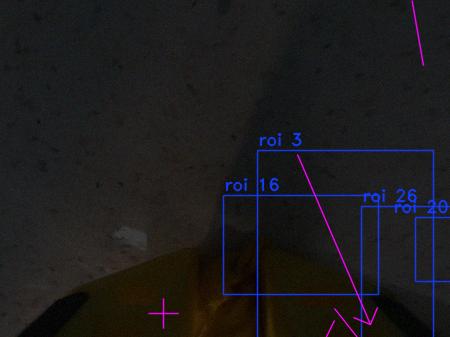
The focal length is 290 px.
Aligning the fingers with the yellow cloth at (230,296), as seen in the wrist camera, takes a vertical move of 0.2 cm down.
